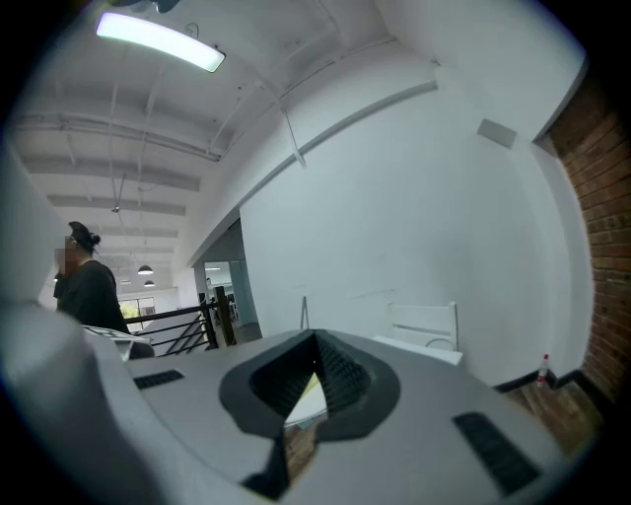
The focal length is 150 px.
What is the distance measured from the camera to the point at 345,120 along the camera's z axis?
35.23 inches

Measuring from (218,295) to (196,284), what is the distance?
2.588 meters

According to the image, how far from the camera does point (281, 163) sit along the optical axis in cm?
120.9

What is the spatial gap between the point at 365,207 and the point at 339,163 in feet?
1.303

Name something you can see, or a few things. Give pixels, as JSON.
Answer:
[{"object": "plate", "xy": [308, 400]}]

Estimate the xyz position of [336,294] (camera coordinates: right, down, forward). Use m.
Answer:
(0.133, 0.278, 0.976)

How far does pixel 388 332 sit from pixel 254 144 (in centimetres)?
225.7

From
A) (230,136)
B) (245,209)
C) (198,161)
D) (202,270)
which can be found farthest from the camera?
(202,270)

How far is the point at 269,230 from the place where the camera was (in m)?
1.363

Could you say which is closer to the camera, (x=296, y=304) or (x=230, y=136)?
(x=296, y=304)

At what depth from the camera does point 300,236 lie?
115.2cm

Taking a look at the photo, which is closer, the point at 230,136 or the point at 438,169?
the point at 438,169

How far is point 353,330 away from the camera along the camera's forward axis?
90.5 centimetres

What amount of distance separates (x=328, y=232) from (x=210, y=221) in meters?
2.213

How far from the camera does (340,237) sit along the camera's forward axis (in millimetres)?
966

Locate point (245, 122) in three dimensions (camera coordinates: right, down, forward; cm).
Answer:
(-103.9, -191.2, 164.3)

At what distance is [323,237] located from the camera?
3.391 ft

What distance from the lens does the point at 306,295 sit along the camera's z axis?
1.121 meters
